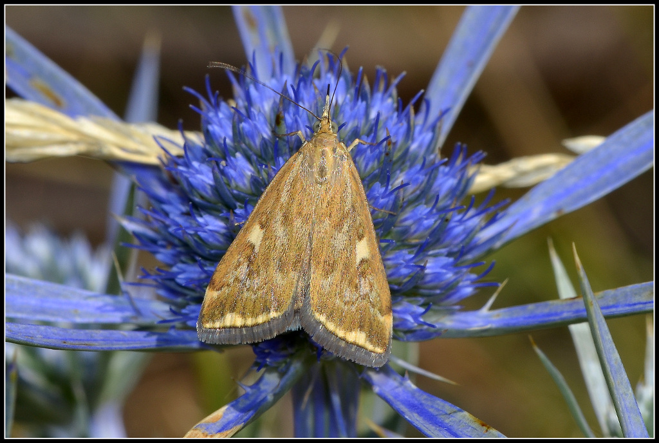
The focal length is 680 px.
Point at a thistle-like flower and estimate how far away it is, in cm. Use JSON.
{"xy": [399, 216], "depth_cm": 3.8}
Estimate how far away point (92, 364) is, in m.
0.049
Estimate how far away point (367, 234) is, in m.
0.036
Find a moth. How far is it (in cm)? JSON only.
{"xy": [305, 259], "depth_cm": 3.6}
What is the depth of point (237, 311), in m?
0.035
